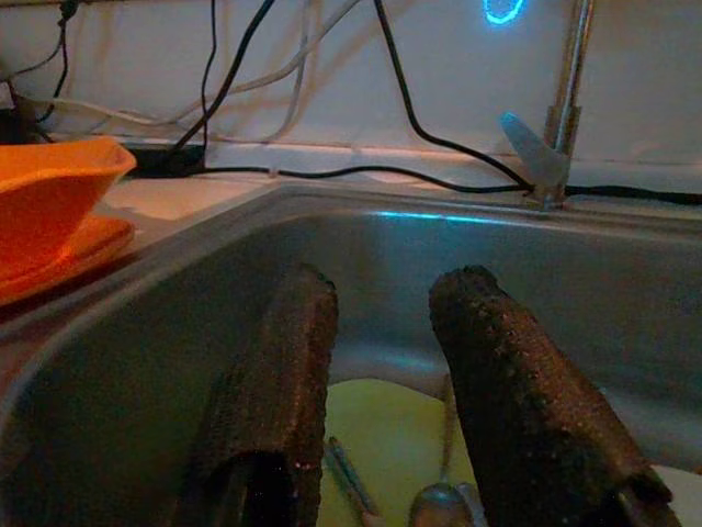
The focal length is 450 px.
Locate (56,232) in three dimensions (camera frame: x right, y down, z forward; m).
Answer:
(-0.157, -0.015, 0.231)

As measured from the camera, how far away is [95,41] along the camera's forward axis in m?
0.541

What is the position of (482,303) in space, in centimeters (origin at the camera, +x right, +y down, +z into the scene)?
(2.4, 0.8, 8.1)

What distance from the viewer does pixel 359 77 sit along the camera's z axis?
0.464 m

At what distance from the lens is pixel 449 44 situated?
421 millimetres

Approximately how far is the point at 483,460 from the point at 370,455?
0.296 metres

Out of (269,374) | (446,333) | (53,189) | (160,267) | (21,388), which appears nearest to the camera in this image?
(269,374)

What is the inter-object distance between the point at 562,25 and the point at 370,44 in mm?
179

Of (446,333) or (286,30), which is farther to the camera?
(286,30)

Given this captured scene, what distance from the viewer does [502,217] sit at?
0.381m

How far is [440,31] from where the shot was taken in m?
0.420

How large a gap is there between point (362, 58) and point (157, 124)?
0.891 ft

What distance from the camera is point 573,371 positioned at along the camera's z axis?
0.066 meters

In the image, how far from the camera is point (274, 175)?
50.5cm

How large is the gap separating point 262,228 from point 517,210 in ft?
0.729

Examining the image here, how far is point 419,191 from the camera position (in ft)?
1.470

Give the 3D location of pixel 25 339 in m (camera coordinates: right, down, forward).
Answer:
(-0.145, 0.035, 0.193)

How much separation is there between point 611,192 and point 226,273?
1.188ft

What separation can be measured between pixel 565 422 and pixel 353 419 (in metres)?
0.337

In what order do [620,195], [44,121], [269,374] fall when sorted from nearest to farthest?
1. [269,374]
2. [620,195]
3. [44,121]

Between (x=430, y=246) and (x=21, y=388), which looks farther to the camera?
(x=430, y=246)

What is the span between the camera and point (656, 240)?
0.343 metres

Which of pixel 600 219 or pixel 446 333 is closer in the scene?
pixel 446 333
